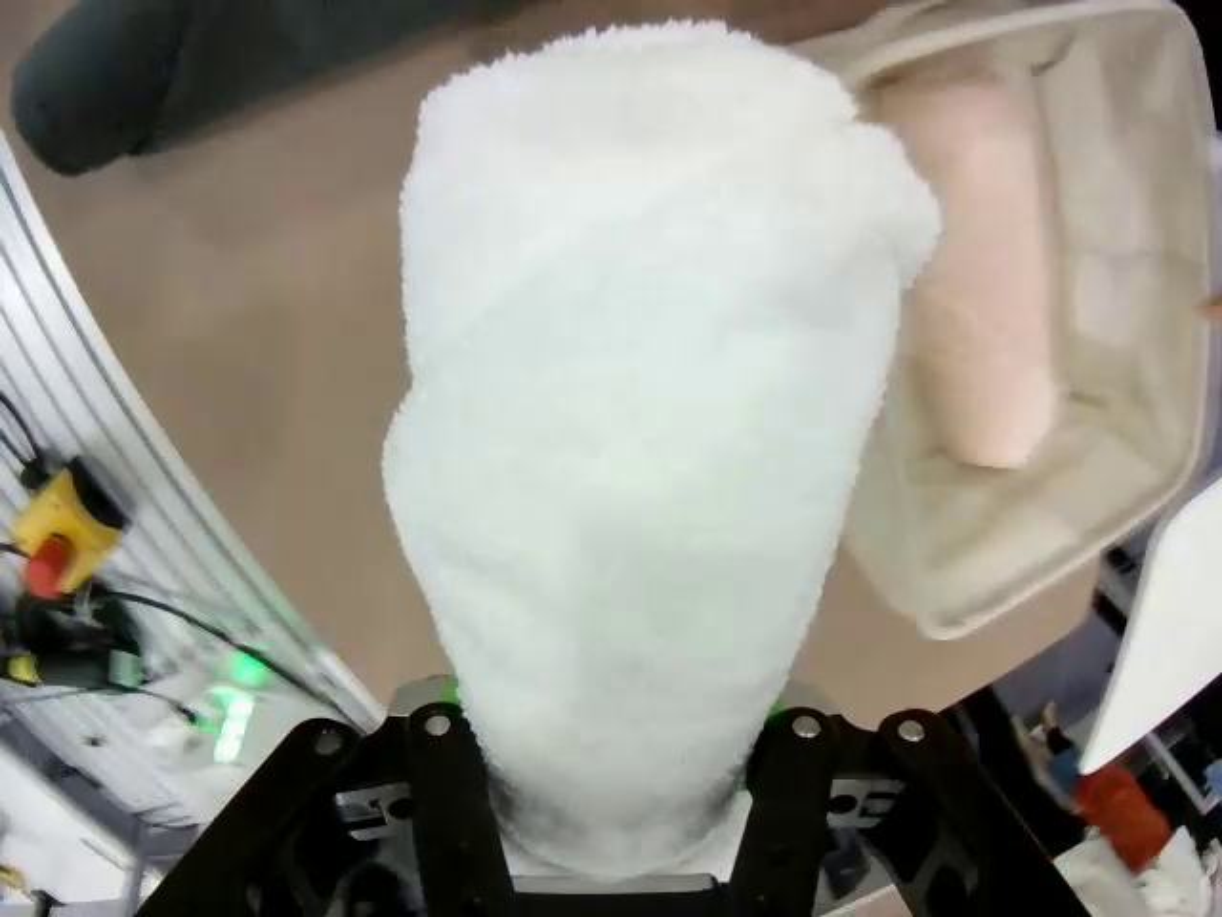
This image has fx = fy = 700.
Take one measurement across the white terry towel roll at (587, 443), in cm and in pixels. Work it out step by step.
Real size ≈ 6.1 cm
Edges: (410, 386), (840, 525)
Size in the image = √((840 − 410)² + (525 − 386)²) = 452 px
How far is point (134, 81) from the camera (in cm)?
18.2
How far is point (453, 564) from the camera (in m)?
0.09
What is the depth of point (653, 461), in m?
0.08
